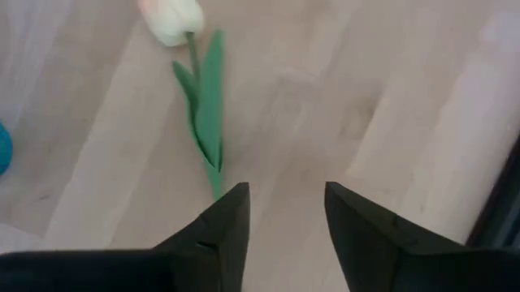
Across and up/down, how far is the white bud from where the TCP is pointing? 6 cm to the left and 7 cm up.
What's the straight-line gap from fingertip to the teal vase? About 20 cm from the teal vase.
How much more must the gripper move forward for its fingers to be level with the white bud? 8 cm from the fingertips.
